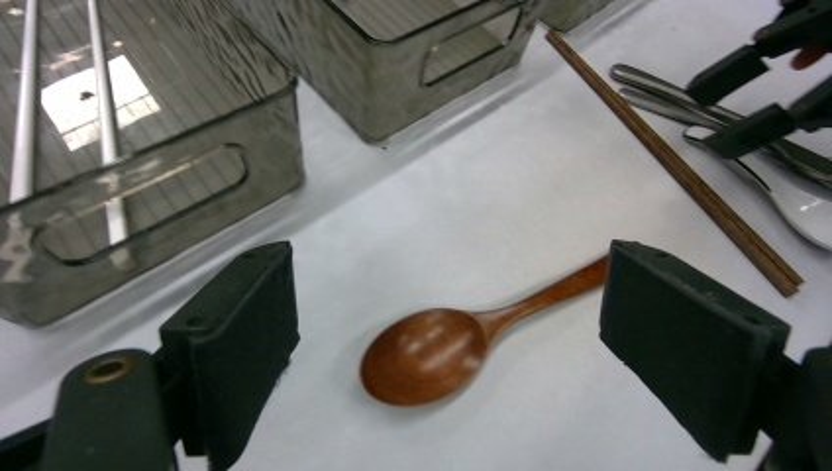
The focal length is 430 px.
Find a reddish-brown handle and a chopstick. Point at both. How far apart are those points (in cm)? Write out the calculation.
Reddish-brown handle: at (585, 279), depth ~ 23.9 cm
Chopstick: at (781, 275), depth ~ 26.0 cm
Difference across the image ~ 13.0 cm
Depth difference = 26.0 - 23.9 = 2.1 cm
Straight-line distance = sqrt(difference across the image**2 + depth difference**2) = sqrt(13.0**2 + 2.1**2) = 13.2 cm
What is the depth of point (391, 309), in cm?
22.3
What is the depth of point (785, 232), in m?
0.28
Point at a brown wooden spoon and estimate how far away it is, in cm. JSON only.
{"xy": [426, 354], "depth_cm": 19.9}
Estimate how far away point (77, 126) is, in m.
0.24
